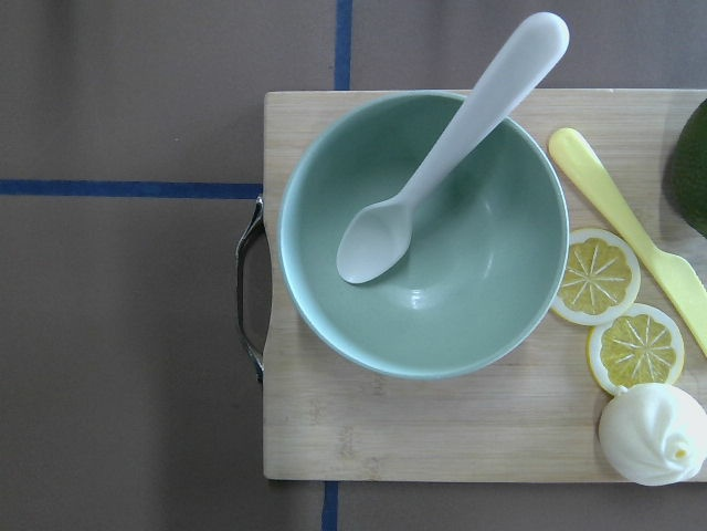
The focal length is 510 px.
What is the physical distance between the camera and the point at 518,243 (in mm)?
265

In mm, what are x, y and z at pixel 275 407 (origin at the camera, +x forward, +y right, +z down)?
(316, -49, 89)

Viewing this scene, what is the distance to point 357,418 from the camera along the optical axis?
314 mm

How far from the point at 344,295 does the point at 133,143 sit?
17.5cm

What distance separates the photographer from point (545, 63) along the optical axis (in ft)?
0.706

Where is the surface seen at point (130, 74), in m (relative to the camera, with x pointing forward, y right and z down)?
(0.330, -0.145, -0.122)

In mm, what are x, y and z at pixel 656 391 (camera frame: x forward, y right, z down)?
(291, 172, 72)

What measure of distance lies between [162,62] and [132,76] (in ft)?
0.073

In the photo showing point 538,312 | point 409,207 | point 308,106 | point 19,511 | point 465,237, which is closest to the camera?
point 538,312

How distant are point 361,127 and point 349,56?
9.9 cm

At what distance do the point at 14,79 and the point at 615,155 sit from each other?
38.5 centimetres

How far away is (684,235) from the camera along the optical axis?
31.0cm

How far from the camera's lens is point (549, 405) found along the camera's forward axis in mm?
312

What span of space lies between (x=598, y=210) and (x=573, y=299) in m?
0.056

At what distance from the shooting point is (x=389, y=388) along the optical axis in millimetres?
313

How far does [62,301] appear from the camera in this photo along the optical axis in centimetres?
33.3

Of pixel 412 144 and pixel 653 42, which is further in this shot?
pixel 653 42

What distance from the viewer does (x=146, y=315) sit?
1.089ft

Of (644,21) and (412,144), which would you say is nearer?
(412,144)

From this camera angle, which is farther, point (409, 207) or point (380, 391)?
point (380, 391)

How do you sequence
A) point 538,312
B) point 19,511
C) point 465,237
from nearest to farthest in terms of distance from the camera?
point 538,312 → point 465,237 → point 19,511

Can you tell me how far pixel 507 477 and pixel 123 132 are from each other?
32.6 cm

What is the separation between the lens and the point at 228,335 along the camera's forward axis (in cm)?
33.1
